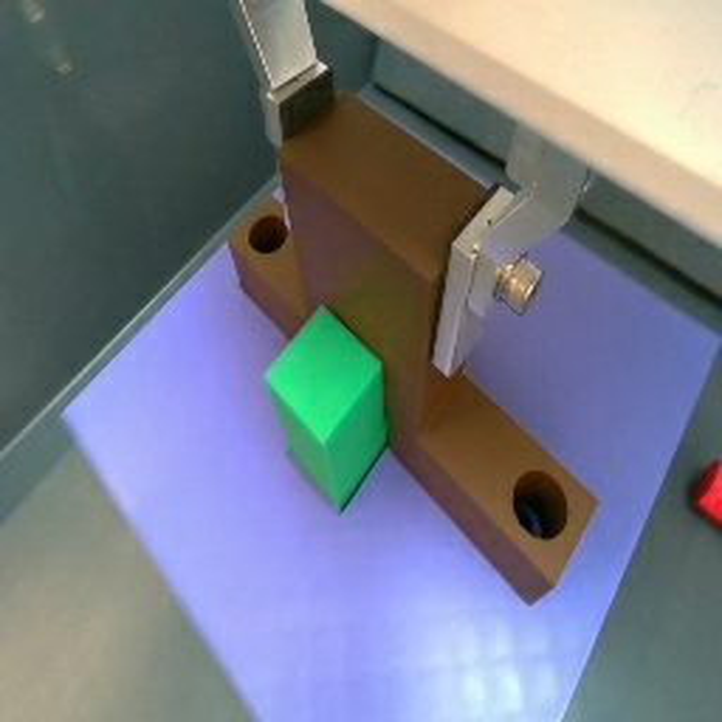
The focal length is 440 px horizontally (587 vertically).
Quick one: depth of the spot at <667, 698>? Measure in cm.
~20.0 centimetres
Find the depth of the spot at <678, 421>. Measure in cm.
~19.6 centimetres
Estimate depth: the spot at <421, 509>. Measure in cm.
~18.7 centimetres
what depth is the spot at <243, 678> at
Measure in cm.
~16.6 centimetres
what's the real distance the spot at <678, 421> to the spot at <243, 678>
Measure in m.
~0.202 metres
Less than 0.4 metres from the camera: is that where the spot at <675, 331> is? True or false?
True
